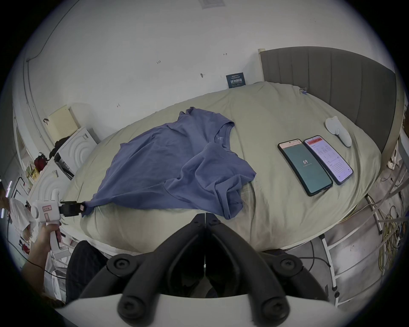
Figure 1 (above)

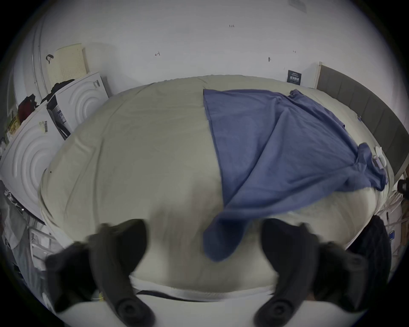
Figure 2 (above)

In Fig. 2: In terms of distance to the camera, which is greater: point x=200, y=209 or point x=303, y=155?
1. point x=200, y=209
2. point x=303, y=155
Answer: 2
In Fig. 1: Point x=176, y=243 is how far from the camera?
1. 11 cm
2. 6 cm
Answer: 2
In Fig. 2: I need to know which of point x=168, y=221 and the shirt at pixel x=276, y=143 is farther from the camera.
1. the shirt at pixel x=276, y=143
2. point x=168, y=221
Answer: 1
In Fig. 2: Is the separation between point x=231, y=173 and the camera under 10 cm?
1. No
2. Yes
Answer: 1
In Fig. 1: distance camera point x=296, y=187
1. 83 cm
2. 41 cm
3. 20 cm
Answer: 3
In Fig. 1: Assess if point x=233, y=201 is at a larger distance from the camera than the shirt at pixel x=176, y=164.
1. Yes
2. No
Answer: 2
